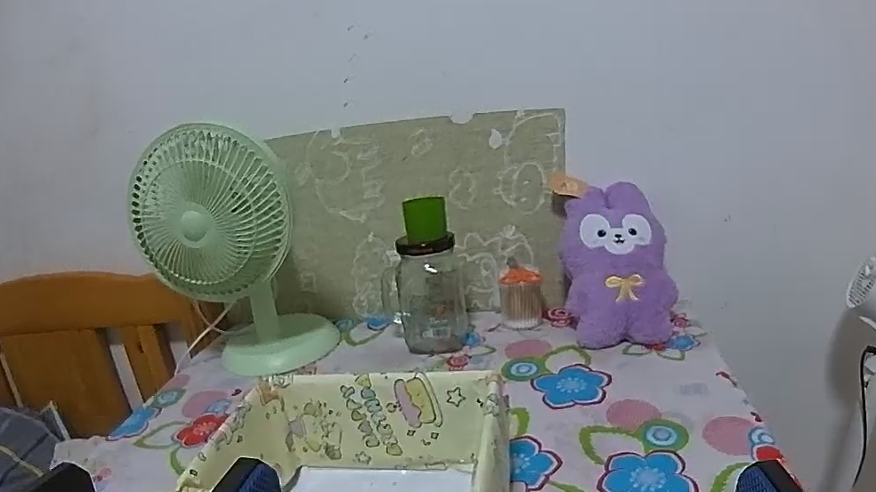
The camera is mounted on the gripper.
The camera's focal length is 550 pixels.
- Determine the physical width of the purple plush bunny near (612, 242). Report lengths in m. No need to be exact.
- 0.12 m
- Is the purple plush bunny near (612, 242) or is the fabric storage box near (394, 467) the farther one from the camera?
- The purple plush bunny
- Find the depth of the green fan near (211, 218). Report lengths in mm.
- 540 mm
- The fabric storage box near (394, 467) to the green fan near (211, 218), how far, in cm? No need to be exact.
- 35 cm
